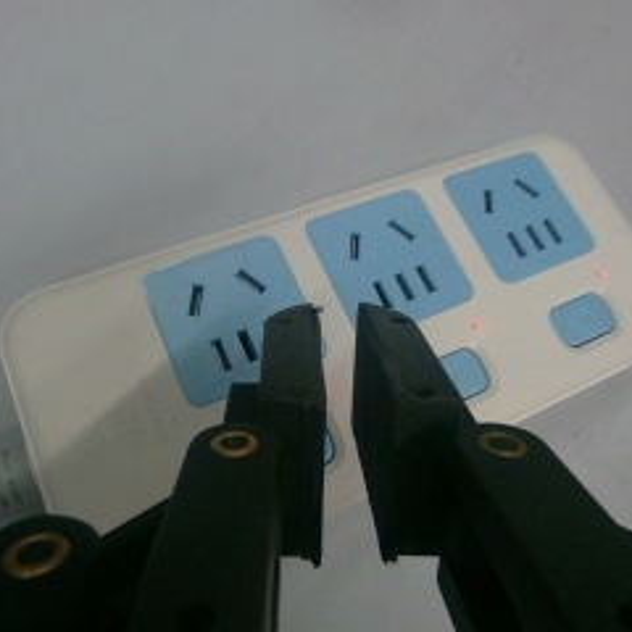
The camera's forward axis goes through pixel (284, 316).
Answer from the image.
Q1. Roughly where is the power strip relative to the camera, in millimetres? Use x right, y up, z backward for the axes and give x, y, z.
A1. 54, 19, -151

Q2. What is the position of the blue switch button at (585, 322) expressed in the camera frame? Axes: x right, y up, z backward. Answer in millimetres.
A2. 78, -2, -148

